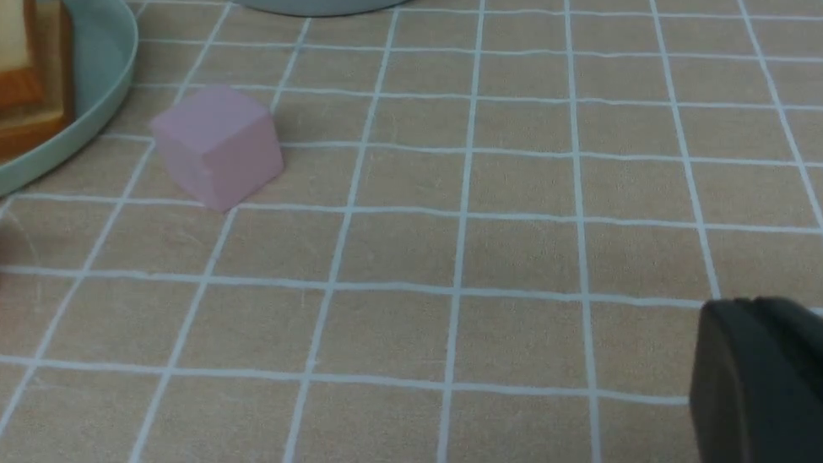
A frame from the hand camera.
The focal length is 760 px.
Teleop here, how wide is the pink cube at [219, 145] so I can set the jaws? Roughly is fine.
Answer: 5 centimeters
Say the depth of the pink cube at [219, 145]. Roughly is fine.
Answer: 30 centimeters
